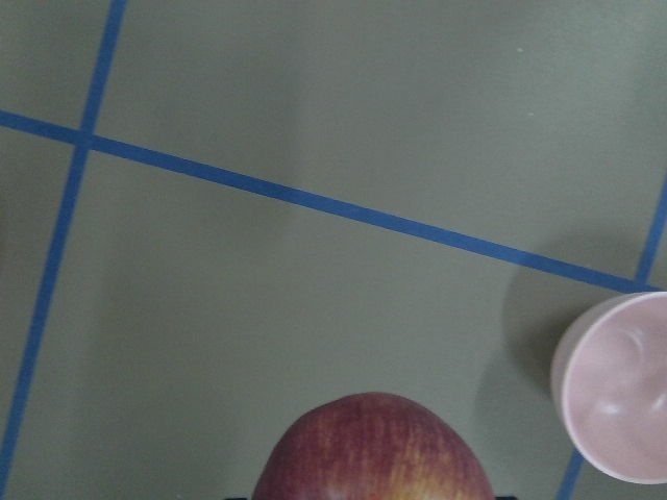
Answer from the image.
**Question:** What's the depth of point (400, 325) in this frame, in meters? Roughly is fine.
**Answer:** About 0.34 m.

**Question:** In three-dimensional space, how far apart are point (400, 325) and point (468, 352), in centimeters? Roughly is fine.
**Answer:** About 5 cm.

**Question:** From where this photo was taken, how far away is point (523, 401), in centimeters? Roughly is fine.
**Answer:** About 35 cm.

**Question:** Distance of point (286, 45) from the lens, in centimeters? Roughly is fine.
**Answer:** About 33 cm.

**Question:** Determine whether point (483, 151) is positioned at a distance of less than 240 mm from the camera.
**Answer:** No.

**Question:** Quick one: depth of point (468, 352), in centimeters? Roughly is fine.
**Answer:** About 35 cm.

